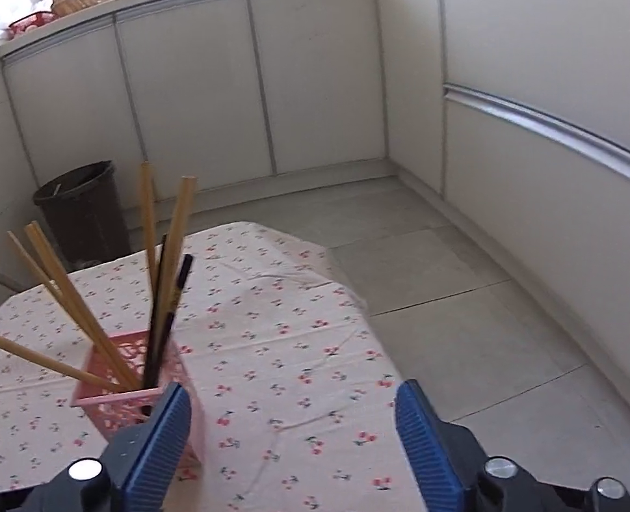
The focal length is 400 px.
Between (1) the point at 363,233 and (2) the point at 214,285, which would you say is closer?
(2) the point at 214,285

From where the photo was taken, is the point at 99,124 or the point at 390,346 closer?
the point at 390,346

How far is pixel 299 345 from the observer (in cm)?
40.7

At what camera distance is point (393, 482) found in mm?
267

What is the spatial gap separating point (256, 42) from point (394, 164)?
643mm

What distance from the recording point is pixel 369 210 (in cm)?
124.7

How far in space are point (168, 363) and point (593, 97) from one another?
2.194ft

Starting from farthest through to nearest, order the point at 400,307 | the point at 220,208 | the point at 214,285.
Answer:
the point at 220,208
the point at 400,307
the point at 214,285

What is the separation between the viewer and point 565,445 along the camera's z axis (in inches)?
19.77

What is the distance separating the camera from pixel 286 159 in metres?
1.316

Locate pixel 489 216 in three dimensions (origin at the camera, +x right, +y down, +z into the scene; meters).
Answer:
(0.408, -0.097, 0.873)

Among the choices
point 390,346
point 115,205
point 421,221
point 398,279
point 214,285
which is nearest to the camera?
point 214,285

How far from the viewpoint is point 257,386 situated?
0.365 m

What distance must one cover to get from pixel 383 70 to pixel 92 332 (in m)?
1.237

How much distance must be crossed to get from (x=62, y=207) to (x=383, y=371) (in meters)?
0.939

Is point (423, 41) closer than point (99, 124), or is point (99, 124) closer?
point (423, 41)

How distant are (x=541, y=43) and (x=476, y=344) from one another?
1.902 feet

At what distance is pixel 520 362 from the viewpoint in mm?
670

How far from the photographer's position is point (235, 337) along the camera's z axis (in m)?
0.425

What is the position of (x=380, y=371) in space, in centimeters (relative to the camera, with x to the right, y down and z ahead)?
(6.3, 10.9, 36.7)

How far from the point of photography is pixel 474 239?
1024 millimetres

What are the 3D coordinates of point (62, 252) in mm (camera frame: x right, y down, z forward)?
(-736, -24, 1006)

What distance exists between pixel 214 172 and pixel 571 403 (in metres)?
1.182
